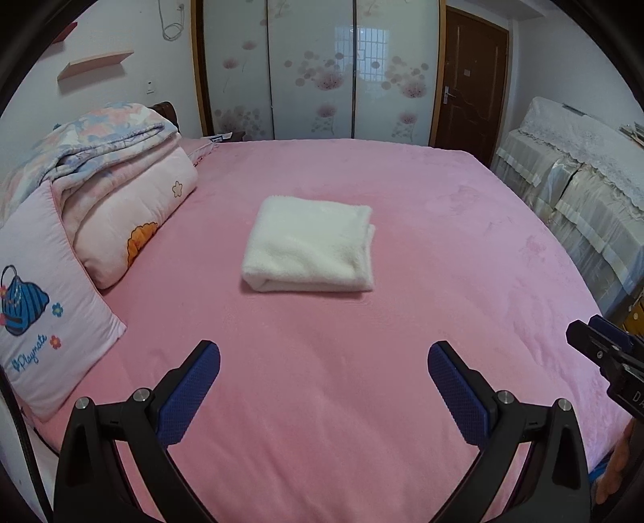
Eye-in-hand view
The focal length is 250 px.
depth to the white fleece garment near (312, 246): 50.2 centimetres.
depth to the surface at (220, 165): 109.3 centimetres.
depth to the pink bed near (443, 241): 60.1 centimetres.
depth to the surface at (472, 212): 72.4 centimetres.
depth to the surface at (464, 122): 206.1 centimetres.
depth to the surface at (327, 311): 45.5 centimetres.
